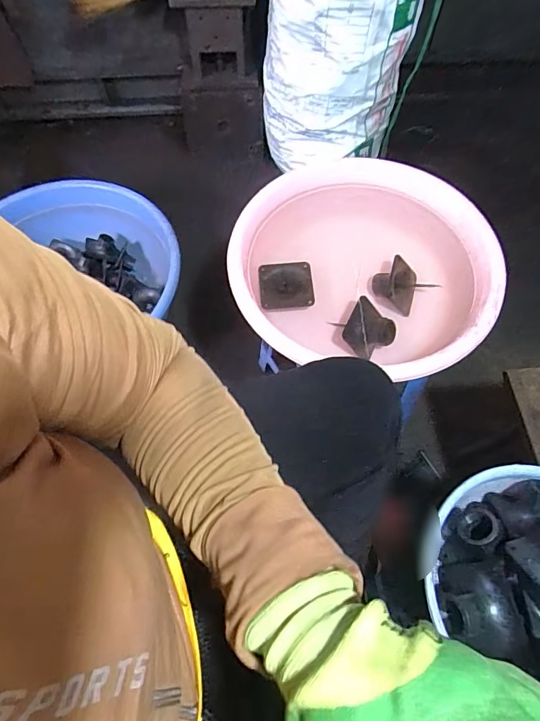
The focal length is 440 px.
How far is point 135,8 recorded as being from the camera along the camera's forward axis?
1457 millimetres

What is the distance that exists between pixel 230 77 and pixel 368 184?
997 millimetres

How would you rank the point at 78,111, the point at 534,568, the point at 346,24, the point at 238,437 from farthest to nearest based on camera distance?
1. the point at 78,111
2. the point at 346,24
3. the point at 534,568
4. the point at 238,437

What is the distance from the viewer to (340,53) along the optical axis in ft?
3.75

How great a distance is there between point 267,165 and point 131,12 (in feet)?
2.14

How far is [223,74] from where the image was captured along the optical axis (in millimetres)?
1512

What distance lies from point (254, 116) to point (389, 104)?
1.627 feet

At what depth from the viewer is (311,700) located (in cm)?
16.4

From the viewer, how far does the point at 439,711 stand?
0.15m

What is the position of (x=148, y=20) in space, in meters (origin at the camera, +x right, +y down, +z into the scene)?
(-0.412, -1.149, 1.475)

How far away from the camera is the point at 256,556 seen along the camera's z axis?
21.0 centimetres

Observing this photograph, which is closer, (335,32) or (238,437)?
(238,437)

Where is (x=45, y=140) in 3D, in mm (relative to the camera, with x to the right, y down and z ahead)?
(-931, -913, 1807)

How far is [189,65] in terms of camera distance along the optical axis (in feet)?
5.14

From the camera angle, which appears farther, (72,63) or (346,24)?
(72,63)

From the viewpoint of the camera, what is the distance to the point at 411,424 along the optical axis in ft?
4.07

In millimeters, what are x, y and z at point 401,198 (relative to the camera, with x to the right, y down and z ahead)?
(246, -303, 815)

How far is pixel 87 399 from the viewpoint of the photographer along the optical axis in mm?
221

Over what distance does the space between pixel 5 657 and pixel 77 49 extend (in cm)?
197.9

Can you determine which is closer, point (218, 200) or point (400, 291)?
point (400, 291)

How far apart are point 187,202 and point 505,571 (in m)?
1.73

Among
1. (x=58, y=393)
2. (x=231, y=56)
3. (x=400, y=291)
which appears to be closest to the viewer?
(x=58, y=393)

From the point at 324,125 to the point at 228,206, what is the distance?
60.2 cm
